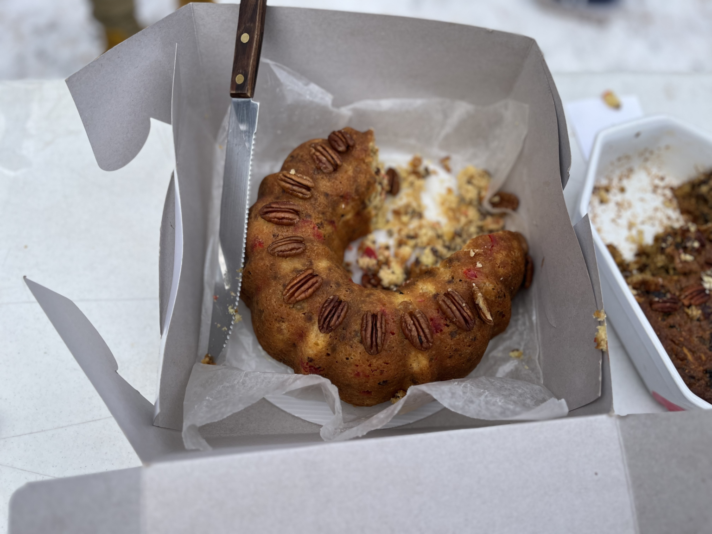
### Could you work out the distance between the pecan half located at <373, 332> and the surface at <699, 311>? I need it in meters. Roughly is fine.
0.31

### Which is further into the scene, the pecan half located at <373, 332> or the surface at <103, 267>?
surface at <103, 267>

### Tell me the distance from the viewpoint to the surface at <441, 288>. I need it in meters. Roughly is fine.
0.57

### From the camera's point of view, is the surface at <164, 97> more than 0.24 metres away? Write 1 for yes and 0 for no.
1

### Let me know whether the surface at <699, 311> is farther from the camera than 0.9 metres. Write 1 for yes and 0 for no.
0

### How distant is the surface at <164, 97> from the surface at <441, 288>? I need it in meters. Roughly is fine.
0.29

